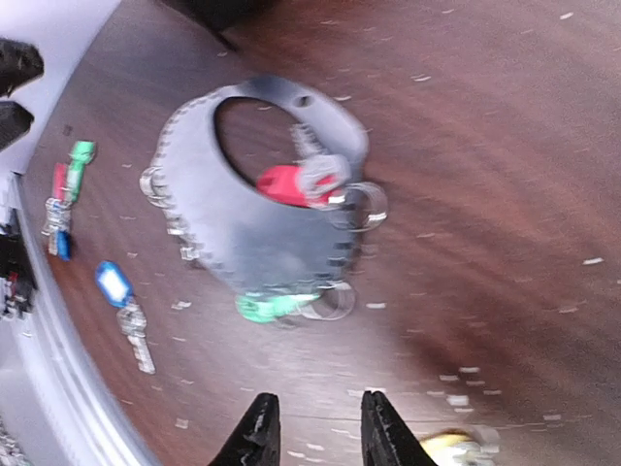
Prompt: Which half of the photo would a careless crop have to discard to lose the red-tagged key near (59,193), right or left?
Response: left

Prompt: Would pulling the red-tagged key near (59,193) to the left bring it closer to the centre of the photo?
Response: no

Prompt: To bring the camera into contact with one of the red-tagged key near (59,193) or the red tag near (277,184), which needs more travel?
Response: the red-tagged key

